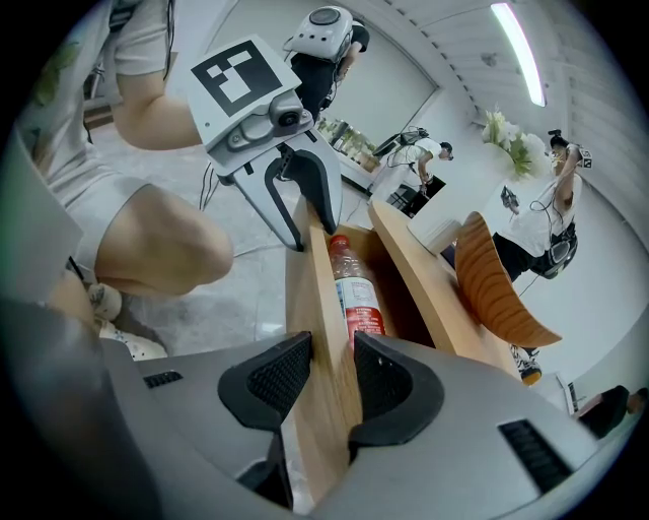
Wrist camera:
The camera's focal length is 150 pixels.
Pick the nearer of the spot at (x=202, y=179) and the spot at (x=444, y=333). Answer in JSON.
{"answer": "spot at (x=444, y=333)"}

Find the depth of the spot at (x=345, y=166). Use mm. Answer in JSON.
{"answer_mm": 2274}

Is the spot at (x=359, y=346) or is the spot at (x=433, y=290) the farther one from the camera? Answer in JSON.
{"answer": "spot at (x=433, y=290)"}

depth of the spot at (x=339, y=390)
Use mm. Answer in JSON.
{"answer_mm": 80}

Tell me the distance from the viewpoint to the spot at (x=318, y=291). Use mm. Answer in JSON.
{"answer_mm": 119}

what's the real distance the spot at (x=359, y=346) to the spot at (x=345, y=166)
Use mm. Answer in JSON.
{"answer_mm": 2695}

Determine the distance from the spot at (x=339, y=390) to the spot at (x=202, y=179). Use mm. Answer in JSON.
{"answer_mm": 1294}

